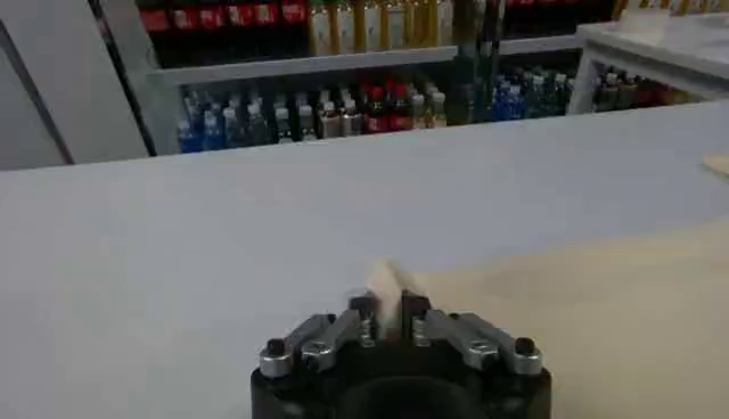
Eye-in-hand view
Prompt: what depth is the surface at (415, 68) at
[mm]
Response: 1329 mm.

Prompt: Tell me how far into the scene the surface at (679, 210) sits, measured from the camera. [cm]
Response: 30.4 cm.

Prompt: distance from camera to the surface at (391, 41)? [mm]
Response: 1093 mm.

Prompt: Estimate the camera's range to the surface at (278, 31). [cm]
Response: 104.3 cm.

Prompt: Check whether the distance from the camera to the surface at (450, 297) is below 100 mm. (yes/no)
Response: No.

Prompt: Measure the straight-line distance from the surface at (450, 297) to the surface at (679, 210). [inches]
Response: 8.7 in.

